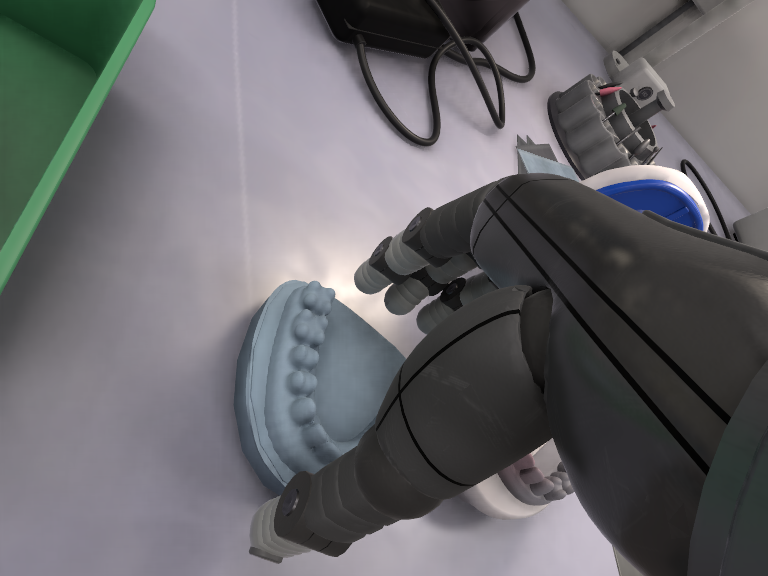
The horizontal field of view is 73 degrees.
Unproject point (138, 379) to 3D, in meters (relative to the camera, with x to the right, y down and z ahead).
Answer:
(-0.066, 0.025, 0.138)

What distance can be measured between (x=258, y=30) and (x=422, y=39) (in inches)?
4.04

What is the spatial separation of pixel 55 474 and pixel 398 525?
104 mm

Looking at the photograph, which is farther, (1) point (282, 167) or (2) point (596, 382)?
(1) point (282, 167)

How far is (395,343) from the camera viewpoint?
0.21m

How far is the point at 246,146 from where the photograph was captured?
195mm

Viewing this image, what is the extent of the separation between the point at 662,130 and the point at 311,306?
2.303ft

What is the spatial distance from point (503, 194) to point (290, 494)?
0.08m

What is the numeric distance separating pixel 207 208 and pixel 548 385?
0.450 ft

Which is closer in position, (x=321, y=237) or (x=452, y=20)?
(x=321, y=237)

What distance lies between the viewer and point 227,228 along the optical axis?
0.575 feet

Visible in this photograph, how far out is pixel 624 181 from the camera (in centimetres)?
23.2

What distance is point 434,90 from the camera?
302 mm

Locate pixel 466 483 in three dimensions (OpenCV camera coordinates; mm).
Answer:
(14, 33, 86)

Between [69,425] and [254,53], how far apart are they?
16.5cm

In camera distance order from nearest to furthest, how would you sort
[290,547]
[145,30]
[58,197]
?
[290,547], [58,197], [145,30]

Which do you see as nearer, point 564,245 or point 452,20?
point 564,245

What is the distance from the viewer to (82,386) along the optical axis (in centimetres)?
12.9

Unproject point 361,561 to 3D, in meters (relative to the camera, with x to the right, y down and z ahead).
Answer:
(-0.007, 0.085, 0.159)

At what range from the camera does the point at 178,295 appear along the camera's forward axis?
15.4 cm

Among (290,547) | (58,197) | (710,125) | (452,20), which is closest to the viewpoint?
(290,547)

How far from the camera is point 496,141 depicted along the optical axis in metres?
0.34

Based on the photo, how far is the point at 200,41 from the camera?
0.20m
